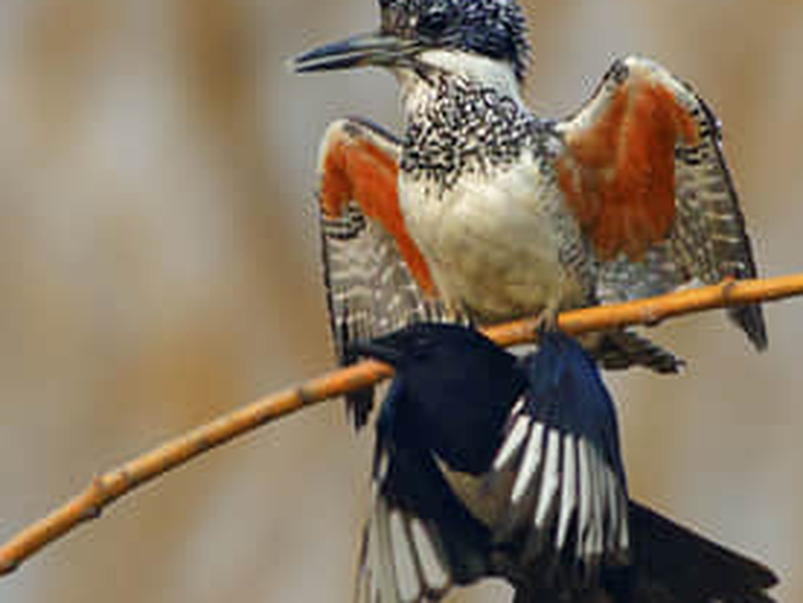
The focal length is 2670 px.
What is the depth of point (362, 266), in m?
1.806
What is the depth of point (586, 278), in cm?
163.1
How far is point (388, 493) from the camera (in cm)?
137.7
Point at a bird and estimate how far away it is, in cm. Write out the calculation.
Position in the image: (507, 176)
Edges: (315, 48), (763, 345)
Span in pixels = √((763 − 315)² + (345 − 48)²) = 538 px
True span ≈ 33.0 cm
Distance = focal length × true span ÷ span in pixels = 2670 × 33.0 ÷ 538 = 163.8 cm
